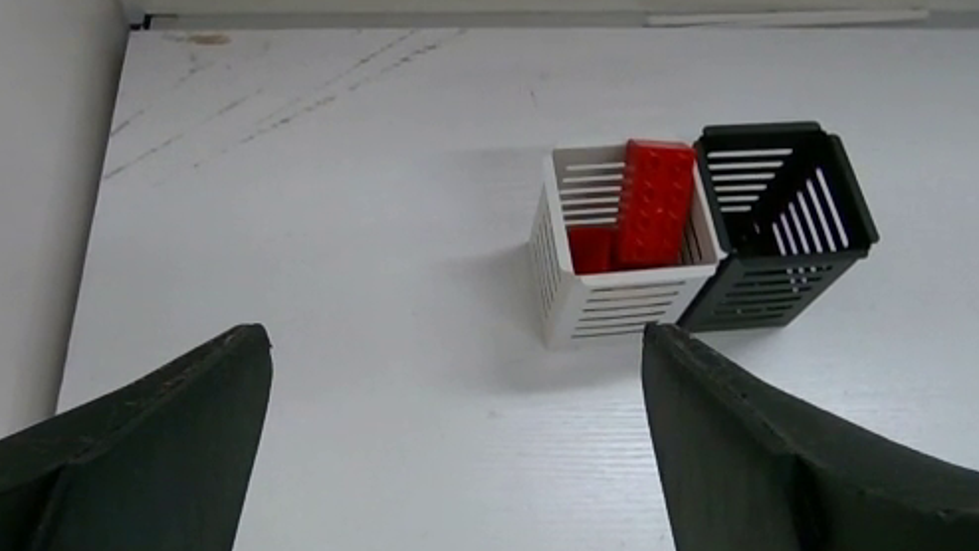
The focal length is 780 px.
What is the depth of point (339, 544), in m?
0.415
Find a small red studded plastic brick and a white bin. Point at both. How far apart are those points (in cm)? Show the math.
Small red studded plastic brick: pixel (654, 205), depth ≈ 40.9 cm
White bin: pixel (597, 308), depth ≈ 41.9 cm
Difference across the image ≈ 6.2 cm
Depth difference = 41.9 − 40.9 = 1.0 cm
Distance = √(difference across the image² + depth difference²) = √(6.2² + 1.0²) = 6.3 cm
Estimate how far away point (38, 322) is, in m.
0.451
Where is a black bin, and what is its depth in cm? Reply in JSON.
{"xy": [781, 189], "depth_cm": 47.5}
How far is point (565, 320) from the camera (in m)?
0.430
